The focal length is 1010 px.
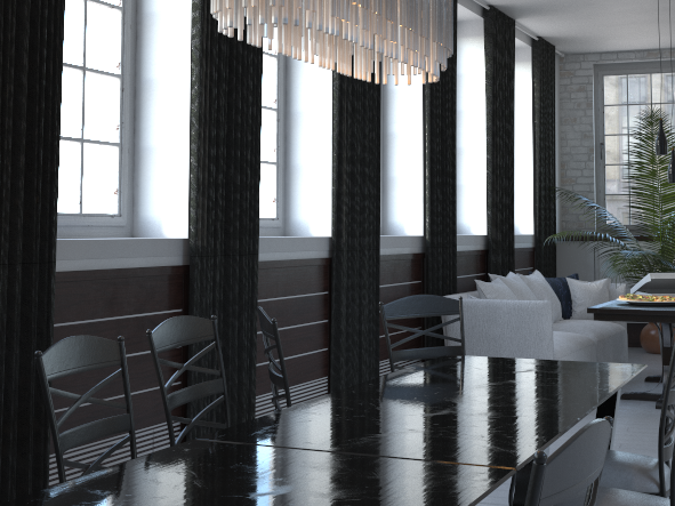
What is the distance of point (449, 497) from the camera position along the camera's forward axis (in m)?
2.14

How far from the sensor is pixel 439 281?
784 cm

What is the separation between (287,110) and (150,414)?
247cm

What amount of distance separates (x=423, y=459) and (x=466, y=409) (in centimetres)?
70

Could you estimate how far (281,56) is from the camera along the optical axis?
648 cm

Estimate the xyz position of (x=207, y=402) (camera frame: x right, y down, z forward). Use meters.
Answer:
(-0.64, 0.73, 5.14)

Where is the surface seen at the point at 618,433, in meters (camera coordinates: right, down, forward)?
(1.74, 1.11, 6.32)

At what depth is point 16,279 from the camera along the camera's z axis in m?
3.92

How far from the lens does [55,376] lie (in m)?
2.78

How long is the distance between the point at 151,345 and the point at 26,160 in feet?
3.57

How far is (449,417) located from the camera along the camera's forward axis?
304 centimetres

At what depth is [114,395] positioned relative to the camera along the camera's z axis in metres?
4.59

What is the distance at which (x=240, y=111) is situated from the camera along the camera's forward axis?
529 cm

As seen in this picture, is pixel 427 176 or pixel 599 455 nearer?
pixel 599 455

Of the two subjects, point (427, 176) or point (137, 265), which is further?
point (427, 176)

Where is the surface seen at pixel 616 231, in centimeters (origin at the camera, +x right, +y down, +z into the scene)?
(288, -22, 1036)

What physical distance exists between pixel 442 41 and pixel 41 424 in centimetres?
231

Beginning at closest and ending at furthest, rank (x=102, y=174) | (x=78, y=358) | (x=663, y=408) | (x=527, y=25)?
(x=78, y=358) < (x=663, y=408) < (x=102, y=174) < (x=527, y=25)

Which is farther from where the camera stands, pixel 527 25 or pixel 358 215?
pixel 527 25

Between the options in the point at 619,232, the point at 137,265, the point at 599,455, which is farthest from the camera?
the point at 619,232

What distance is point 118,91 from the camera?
509cm

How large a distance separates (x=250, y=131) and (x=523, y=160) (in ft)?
18.7

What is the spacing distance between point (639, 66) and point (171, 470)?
33.0ft
